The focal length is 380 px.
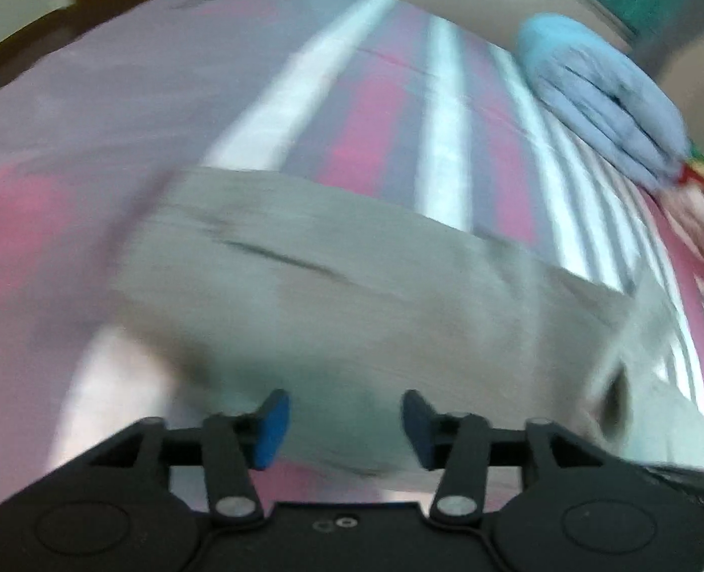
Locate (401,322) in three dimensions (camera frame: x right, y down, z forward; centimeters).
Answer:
(3.5, 2.5, 26.3)

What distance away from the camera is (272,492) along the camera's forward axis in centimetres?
18.5

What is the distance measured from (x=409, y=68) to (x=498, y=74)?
358mm

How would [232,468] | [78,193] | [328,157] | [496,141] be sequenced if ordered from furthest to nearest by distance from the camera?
[496,141], [328,157], [78,193], [232,468]

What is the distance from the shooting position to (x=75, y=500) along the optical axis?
4.7 centimetres

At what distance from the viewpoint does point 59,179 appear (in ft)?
0.771

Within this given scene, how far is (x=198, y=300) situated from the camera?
21.4cm

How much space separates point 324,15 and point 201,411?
0.747 metres

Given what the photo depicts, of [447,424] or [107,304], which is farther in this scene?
[107,304]

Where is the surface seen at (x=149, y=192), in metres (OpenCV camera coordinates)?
(-0.161, -0.077, 0.263)

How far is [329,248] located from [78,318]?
0.605 feet

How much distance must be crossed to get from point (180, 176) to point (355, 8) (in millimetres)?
723

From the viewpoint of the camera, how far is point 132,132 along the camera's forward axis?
28.9 cm

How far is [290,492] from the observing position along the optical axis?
0.189 m

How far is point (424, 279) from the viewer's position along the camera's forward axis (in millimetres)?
291

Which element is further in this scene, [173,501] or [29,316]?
[29,316]

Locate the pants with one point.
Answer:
(335,291)

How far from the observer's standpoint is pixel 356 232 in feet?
0.965
